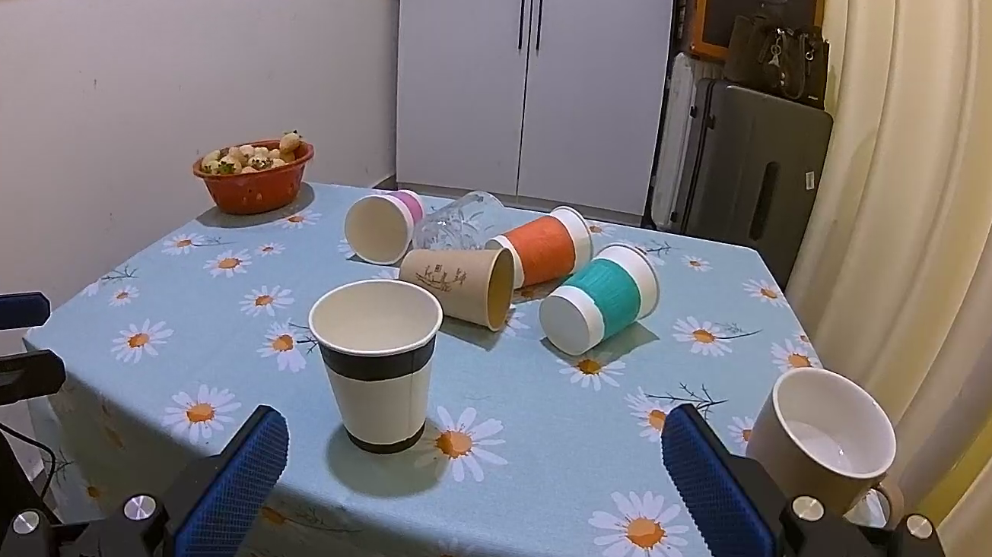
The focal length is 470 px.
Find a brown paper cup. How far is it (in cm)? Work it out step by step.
Pixel: (470, 283)
Edge pixels: (456, 250), (456, 317)
Apparent size = 317 - 250 = 67 px
Physical size ≈ 5.6 cm
Distance from the camera = focal length * physical size / apparent size = 470 * 5.6 / 67 = 39.3 cm
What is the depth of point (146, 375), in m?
0.31
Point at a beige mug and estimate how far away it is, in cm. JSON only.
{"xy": [821, 435], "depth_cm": 24.4}
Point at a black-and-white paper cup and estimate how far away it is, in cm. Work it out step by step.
Pixel: (373, 328)
Edge pixels: (362, 281), (418, 439)
Apparent size = sqrt((418 - 362)^2 + (439 - 281)^2) = 168 px
Physical size ≈ 10.5 cm
Distance from the camera = focal length * physical size / apparent size = 470 * 10.5 / 168 = 29.4 cm
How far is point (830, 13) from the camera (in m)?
0.89
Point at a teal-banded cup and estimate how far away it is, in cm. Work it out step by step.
Pixel: (614, 290)
Edge pixels: (580, 270), (618, 332)
Apparent size = sqrt((618 - 580)^2 + (332 - 270)^2) = 73 px
Physical size ≈ 6.0 cm
Distance from the camera = focal length * physical size / apparent size = 470 * 6.0 / 73 = 38.6 cm
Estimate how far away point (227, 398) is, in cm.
30.7
